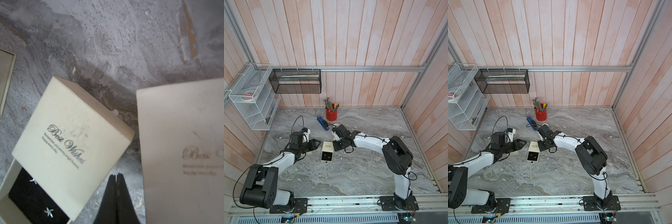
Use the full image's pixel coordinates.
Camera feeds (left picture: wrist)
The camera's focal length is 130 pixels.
Relative to the gripper's fingertips, the jewelry box at 71,139 is positioned 36 millimeters to the left, 26 millimeters up and 15 millimeters forward.
